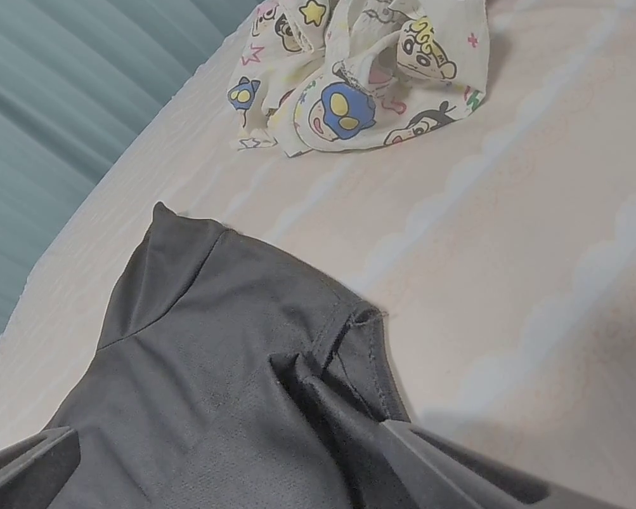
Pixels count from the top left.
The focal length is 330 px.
the surface at (x=7, y=459) distance from lens: 4 cm
the surface at (x=321, y=177) observed depth: 23 cm
the surface at (x=406, y=229) camera distance: 17 cm
3D dist the surface at (x=406, y=229) to the surface at (x=117, y=0): 156 cm
depth to the surface at (x=168, y=426): 17 cm
depth to the surface at (x=117, y=0): 99 cm
distance camera to the surface at (x=134, y=323): 25 cm
